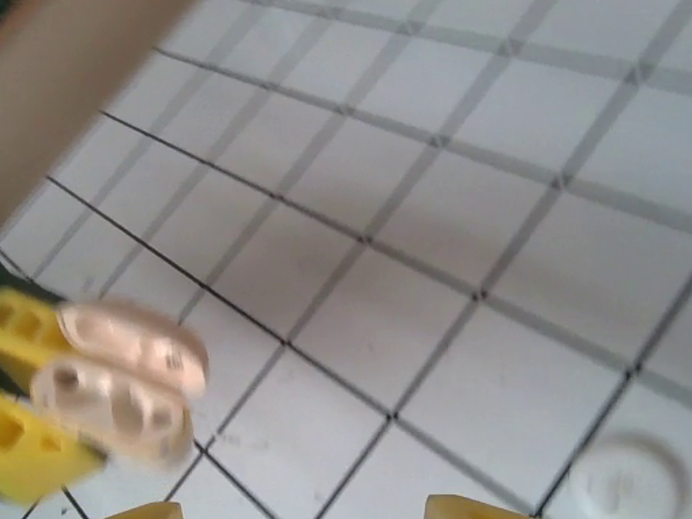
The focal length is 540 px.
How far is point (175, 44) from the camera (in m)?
0.636
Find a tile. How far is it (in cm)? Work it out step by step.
Location: (277, 448)
Edges: (254, 492), (336, 383)
Size in the image = √((336 - 254)² + (492 - 383)²) = 136 px
Actual size ≈ 9.3 cm
Depth = focal length × actual size / size in the image = 540 × 9.3 / 136 = 36.9 cm
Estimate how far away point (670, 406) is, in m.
0.292
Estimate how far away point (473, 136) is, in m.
0.414
